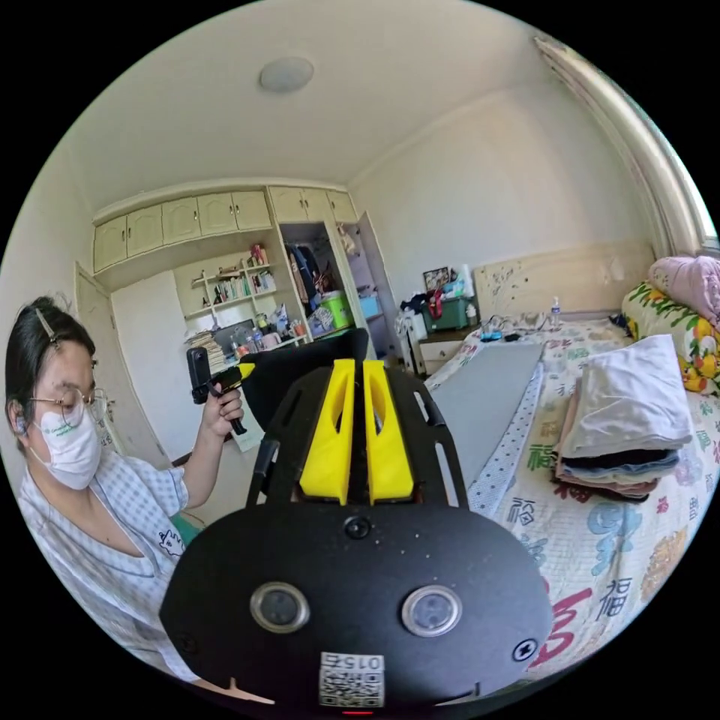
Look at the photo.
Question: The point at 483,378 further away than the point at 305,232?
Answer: No.

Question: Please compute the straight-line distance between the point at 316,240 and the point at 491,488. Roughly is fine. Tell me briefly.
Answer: ~374 cm

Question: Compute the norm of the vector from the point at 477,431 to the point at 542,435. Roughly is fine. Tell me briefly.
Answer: About 24 cm.

